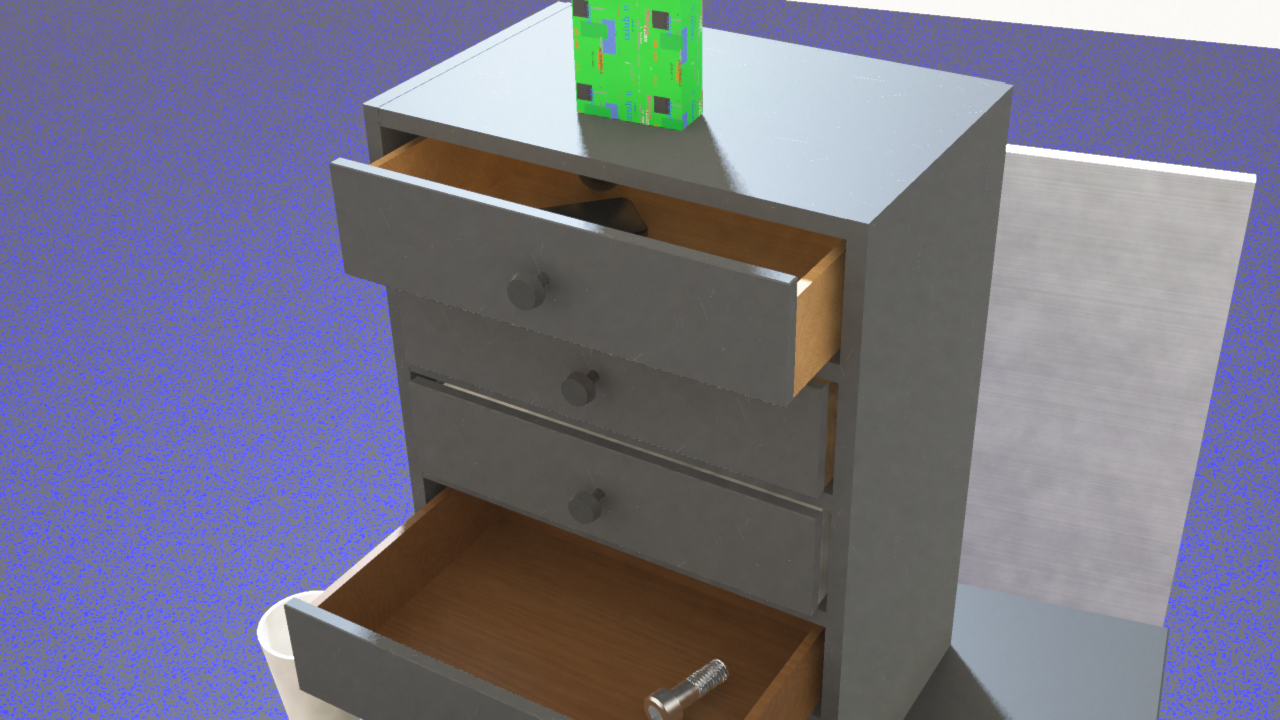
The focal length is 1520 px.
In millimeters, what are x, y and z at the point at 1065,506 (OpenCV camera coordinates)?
(528, 182, 1892)

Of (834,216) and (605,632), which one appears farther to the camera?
(605,632)

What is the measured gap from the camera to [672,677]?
1279mm

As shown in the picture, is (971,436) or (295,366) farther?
(295,366)

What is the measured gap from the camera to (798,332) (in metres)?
1.003

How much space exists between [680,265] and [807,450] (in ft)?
0.601

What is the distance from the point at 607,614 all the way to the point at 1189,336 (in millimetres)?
788

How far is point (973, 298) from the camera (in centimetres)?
124.7

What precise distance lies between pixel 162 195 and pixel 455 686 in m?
3.713

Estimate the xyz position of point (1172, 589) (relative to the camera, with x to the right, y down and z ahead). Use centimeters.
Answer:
(102.9, 44.3, 294.5)

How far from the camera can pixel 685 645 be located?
131.1 cm

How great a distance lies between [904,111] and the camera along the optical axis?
1.150m

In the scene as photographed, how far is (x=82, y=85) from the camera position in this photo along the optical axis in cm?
533.2

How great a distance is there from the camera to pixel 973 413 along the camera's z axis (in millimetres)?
1341

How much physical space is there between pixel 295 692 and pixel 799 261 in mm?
599

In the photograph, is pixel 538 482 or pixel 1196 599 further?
pixel 1196 599

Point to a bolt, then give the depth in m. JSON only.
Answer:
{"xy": [685, 692], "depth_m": 1.230}

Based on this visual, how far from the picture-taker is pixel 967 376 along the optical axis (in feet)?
4.242
